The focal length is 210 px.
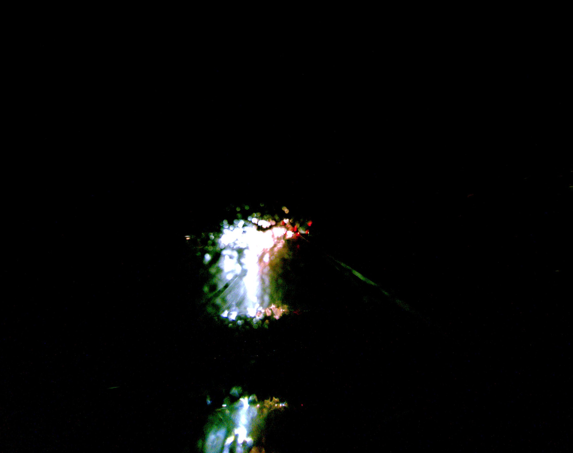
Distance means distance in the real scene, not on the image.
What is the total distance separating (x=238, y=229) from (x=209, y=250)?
2.52 metres

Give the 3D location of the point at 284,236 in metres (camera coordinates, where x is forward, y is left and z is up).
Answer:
(22.61, 0.64, -1.14)

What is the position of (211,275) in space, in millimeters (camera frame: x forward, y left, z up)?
(6814, 2526, -1587)

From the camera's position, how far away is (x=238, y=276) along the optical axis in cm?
656

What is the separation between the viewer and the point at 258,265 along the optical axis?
8.47 m

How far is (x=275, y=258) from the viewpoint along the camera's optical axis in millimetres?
10207

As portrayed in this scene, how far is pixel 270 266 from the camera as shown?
26.9 feet

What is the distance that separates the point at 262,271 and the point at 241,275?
2.76ft

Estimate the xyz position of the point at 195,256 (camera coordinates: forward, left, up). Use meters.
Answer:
(11.21, 4.95, -1.59)

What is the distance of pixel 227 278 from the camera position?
654 centimetres

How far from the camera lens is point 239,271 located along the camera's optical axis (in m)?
7.04

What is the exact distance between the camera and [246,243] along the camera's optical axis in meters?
15.8

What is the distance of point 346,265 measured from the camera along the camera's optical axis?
8060 mm

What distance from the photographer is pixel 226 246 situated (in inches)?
613
